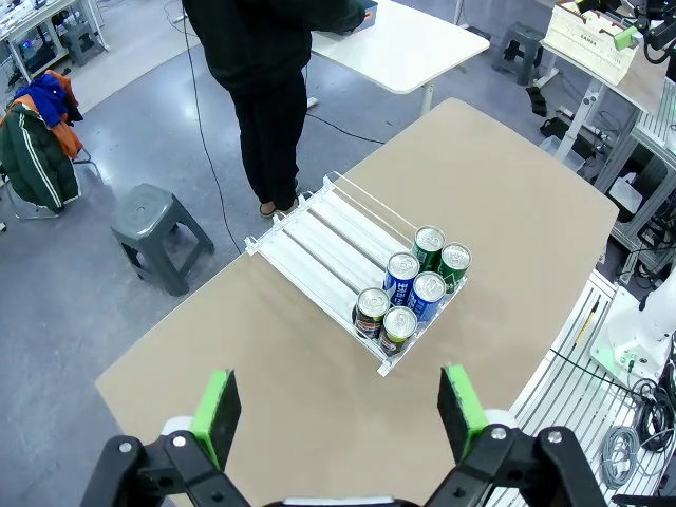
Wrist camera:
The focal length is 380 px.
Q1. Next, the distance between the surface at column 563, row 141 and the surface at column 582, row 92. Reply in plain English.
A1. It comes to 5.1 ft.

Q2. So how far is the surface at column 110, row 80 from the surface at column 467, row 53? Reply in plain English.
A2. 10.3 ft or so.

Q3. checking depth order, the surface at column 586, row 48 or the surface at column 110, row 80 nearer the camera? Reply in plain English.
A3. The closer one is the surface at column 586, row 48.

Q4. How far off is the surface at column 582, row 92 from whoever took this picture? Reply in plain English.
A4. It's 8.5 ft away.

